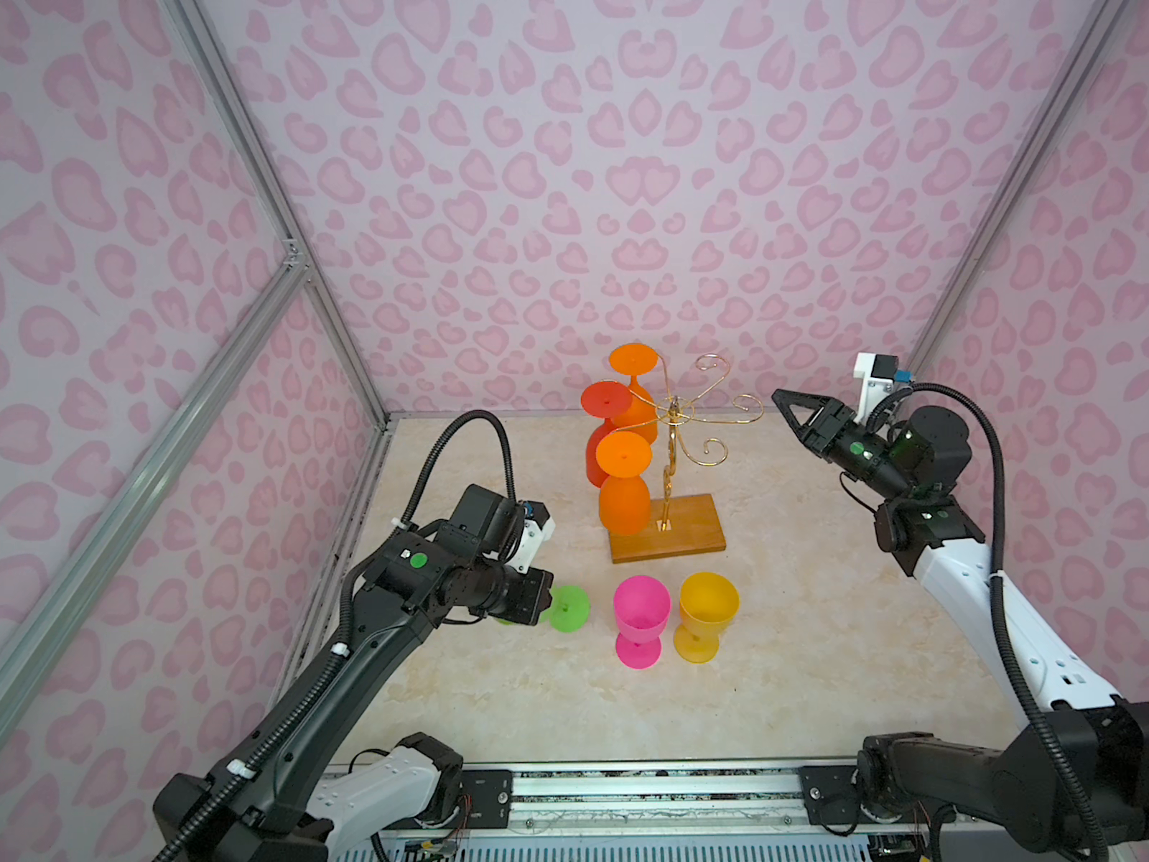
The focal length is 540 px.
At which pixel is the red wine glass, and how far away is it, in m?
(608, 401), 0.778 m
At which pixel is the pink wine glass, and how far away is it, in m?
(641, 603), 0.820 m
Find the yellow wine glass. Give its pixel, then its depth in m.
(708, 605), 0.829 m
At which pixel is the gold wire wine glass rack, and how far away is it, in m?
(676, 414), 0.788 m
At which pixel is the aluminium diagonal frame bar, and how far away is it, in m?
(35, 630), 0.504 m
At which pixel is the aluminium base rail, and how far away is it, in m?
(722, 807), 0.745 m
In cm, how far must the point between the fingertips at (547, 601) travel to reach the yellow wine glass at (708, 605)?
25.8
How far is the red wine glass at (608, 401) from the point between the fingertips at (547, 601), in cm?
29.4
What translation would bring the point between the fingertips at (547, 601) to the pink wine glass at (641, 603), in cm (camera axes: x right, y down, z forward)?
13.4, 2.6, 8.8
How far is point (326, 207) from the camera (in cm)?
90.0
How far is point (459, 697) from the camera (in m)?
0.843
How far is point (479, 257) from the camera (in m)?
0.976
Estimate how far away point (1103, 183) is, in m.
0.741
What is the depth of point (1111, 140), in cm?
73.4
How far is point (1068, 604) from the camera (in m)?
0.817
